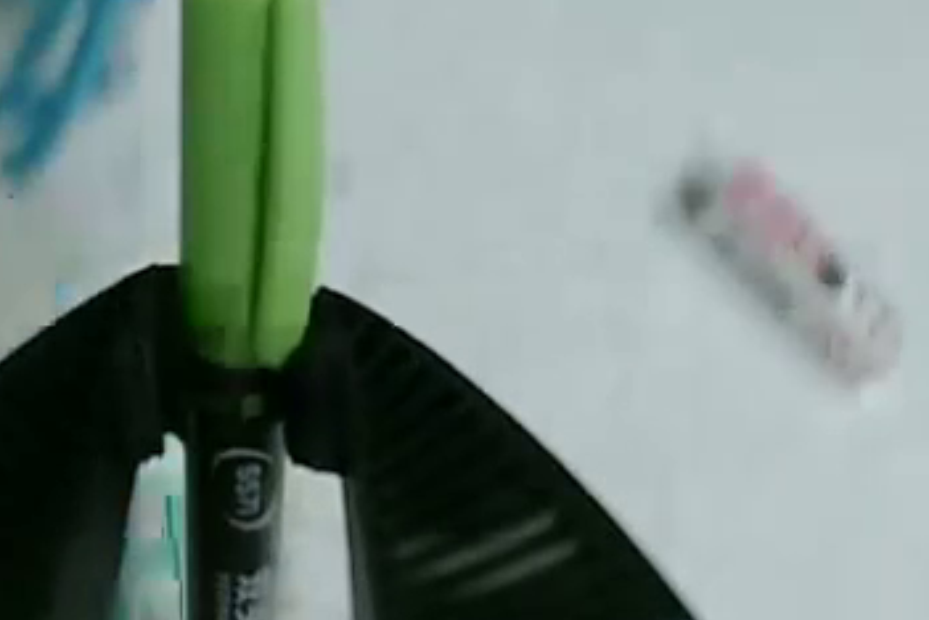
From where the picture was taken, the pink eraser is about 311 millimetres away.
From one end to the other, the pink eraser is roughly 73 millimetres.
